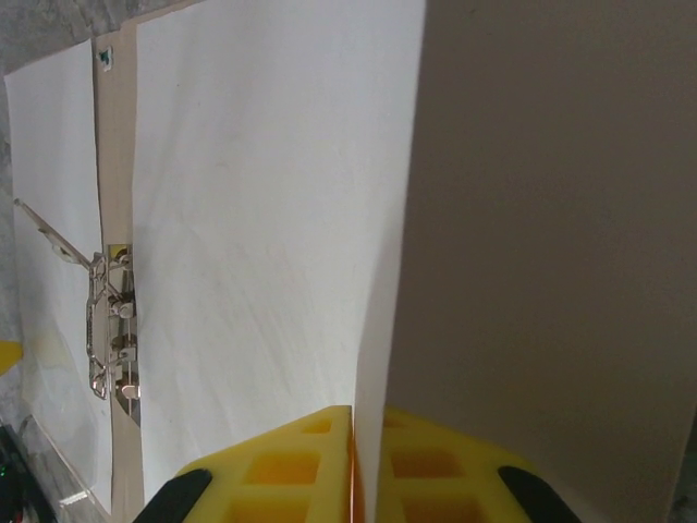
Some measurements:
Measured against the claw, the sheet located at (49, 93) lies left.
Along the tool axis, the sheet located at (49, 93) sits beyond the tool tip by 24.5 centimetres.
